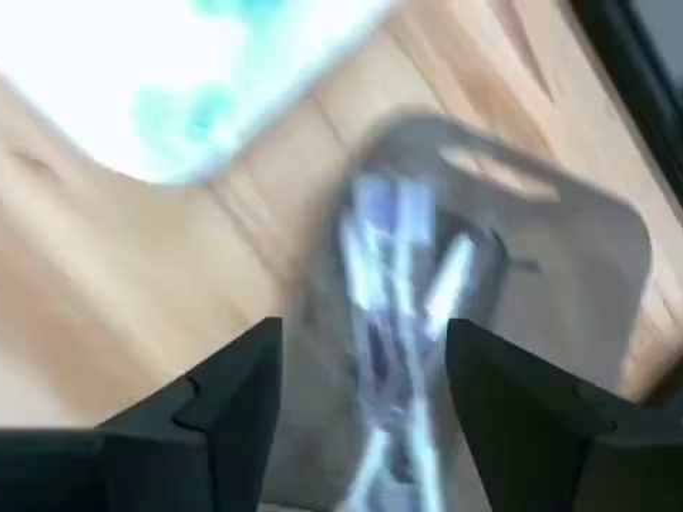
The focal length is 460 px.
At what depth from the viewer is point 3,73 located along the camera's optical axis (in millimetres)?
194

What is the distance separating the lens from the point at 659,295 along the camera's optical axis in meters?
0.315

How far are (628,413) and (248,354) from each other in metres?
0.059

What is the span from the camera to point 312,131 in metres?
0.239

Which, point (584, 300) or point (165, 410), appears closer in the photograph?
point (165, 410)

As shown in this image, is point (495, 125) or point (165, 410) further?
point (495, 125)

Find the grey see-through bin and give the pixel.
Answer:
(578, 243)

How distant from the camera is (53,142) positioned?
201 mm

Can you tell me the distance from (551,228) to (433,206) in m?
0.081

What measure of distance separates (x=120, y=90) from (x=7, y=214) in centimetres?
7.4

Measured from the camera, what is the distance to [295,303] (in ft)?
0.776

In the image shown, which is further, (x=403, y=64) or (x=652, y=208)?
(x=652, y=208)

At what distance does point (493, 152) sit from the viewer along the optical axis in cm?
27.4

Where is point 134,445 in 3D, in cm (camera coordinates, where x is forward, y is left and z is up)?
(4.0, 1.8, -1.7)

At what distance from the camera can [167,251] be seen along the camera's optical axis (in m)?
0.217

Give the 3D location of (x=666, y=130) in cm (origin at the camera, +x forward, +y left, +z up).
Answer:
(29.8, -20.4, 7.9)

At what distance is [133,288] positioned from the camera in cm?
21.2

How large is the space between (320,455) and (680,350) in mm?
257
